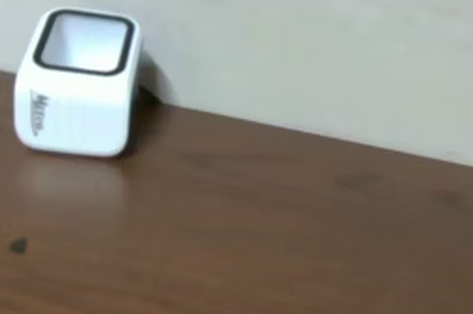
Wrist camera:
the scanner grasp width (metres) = 0.085
